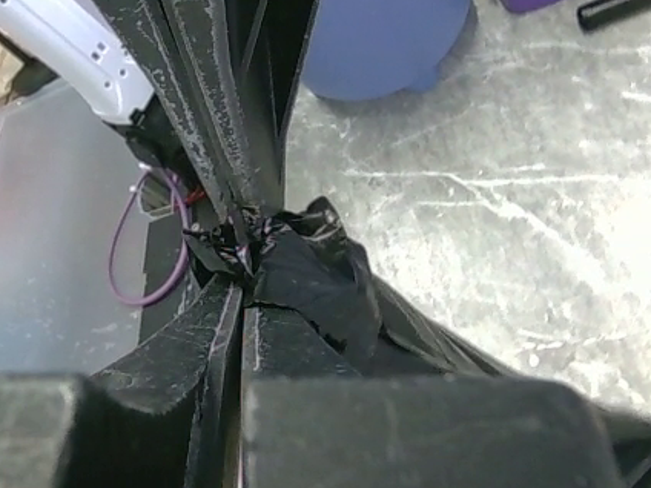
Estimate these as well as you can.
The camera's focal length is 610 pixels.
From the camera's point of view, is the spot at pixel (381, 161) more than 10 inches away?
Yes.

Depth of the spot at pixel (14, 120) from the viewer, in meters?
About 0.957 meters.

